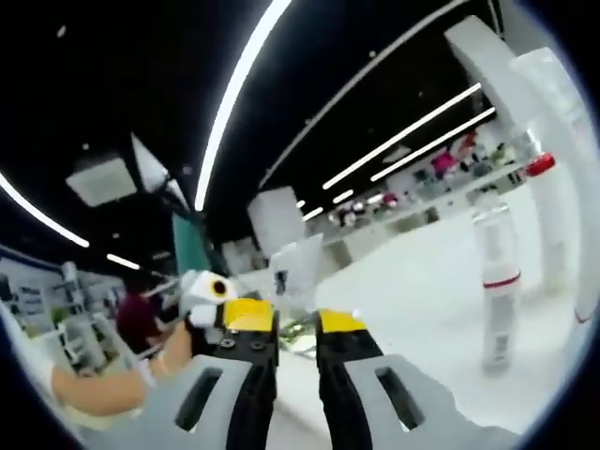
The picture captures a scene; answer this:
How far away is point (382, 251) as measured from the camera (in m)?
0.750

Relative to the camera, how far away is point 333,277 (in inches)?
26.63

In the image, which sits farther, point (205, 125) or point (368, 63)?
point (205, 125)

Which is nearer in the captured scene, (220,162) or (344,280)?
(344,280)

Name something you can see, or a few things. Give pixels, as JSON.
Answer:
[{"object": "red band", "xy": [500, 283]}]

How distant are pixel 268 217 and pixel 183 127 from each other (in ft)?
9.011

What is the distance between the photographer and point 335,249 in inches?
133.93

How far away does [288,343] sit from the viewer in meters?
0.293

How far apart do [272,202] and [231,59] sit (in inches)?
130.45

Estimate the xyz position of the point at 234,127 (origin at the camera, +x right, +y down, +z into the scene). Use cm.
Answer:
(-97.9, -148.4, 269.8)

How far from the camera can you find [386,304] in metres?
0.297

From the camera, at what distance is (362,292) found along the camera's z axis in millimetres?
407

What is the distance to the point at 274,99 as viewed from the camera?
2390 mm

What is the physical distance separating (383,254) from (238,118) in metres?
2.774

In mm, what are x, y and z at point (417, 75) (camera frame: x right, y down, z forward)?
(1924, -2397, 2109)

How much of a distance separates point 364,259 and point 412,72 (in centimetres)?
323.5

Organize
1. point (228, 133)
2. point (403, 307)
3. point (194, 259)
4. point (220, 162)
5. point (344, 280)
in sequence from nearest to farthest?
point (403, 307) < point (344, 280) < point (194, 259) < point (228, 133) < point (220, 162)

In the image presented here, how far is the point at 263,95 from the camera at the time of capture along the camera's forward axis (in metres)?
2.258
